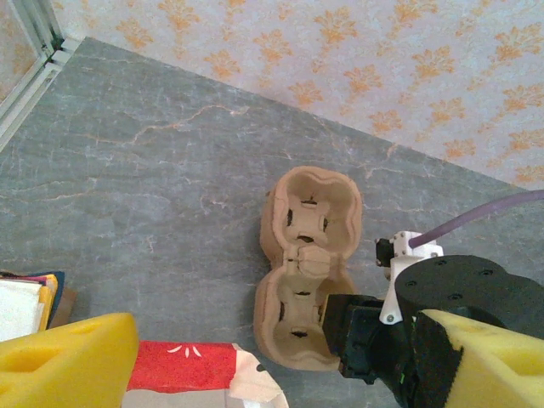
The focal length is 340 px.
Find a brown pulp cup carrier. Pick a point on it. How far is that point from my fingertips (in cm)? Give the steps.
Where the fingertips would meet: at (272, 328), depth: about 9.4 cm
Brown pulp cup carrier: at (310, 221), depth: about 41.4 cm
Forward = object depth - fingertip depth = 41.4 - 9.4 = 32.0 cm
Right of the fingertips: about 5.2 cm
Down from the fingertips: about -1.4 cm
Distance = sqrt(forward^2 + right^2 + down^2) = sqrt(32.0^2 + 5.2^2 + (-1.4)^2) = 32.4 cm
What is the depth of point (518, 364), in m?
0.070
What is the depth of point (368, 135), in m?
0.590
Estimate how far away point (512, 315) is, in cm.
14.5
